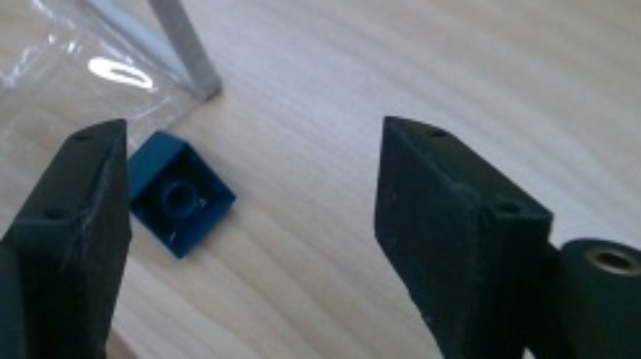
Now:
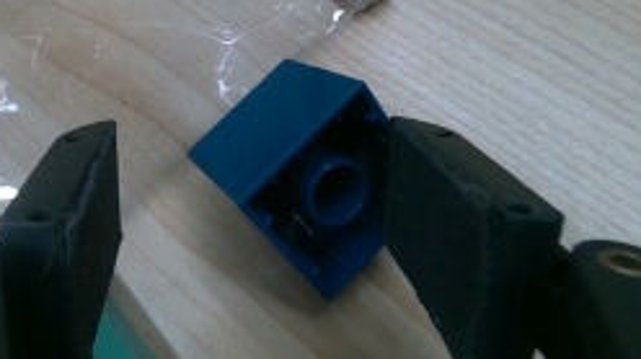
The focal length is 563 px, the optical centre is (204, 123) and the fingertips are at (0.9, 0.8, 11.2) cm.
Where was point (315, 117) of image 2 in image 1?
[162, 160]
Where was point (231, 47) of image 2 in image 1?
[133, 121]
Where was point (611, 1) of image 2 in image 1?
[336, 90]
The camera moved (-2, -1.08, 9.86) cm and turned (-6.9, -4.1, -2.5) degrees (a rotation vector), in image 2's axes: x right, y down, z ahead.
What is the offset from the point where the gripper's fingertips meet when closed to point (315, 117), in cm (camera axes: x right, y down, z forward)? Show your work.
Same point in image 1: (162, 160)
Lens distortion: small
Without the rotation = (162, 160) rotated by (6.9, 4.1, 2.5) degrees = (202, 91)
Parallax in x = 202 - 315 = -113 px
Pixels from centre = 202 - 204 = -2 px
Depth = (focal length * move right - pixels from centre * move ahead) / parallax = (563 * (-2) - (-2) * 9.86) / (-113) = (-1126 - (-19.72)) / (-113) = -1106.28 / (-113) = 9.8 cm
Right of the camera = (x - centre x) * depth / focal length = (315 - 204) * 9.8 / 563 = 1.9 cm
Down from the camera = (y - centre y) * depth / focal length = (117 - 123) * 9.8 / 563 = -0.1 cm
From the fingertips = (right, down, depth) - fingertips = (1.9, -0.1, 9.8) - (0.9, 0.8, 11.2) = (1.0, -0.9, -1.4) cm
Between the fingers? maybe
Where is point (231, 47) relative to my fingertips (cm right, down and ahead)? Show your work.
Same point in image 1: (133, 121)
Lens distortion: small
Without the rotation = (133, 121) rotated by (6.9, 4.1, 2.5) degrees = (175, 51)
Parallax in x = 175 - 231 = -56 px
Pixels from centre = 175 - 204 = -29 px
Depth = (focal length * move right - pixels from centre * move ahead) / parallax = (563 * (-2) - (-29) * 9.86) / (-56) = (-1126 - (-285.94)) / (-56) = -840.06 / (-56) = 15.0 cm
Right of the camera = (x - centre x) * depth / focal length = (231 - 204) * 15.0 / 563 = 0.7 cm
Down from the camera = (y - centre y) * depth / focal length = (47 - 123) * 15.0 / 563 = -2.0 cm
From the fingertips = (right, down, depth) - fingertips = (0.7, -2.0, 15.0) - (0.9, 0.8, 11.2) = (-0.2, -2.8, 3.8) cm
Between the fingers? no
